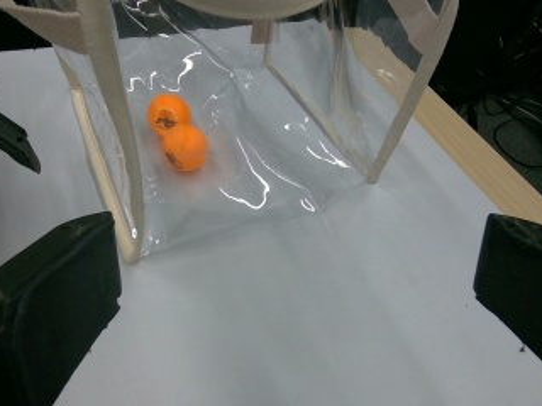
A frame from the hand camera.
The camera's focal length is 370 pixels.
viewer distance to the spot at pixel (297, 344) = 26.1 centimetres
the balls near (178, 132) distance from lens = 32.0 centimetres
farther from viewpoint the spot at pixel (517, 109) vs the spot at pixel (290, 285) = the spot at pixel (517, 109)
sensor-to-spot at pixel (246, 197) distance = 32.5 centimetres
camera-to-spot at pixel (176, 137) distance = 31.8 centimetres
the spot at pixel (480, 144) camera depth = 46.4 centimetres
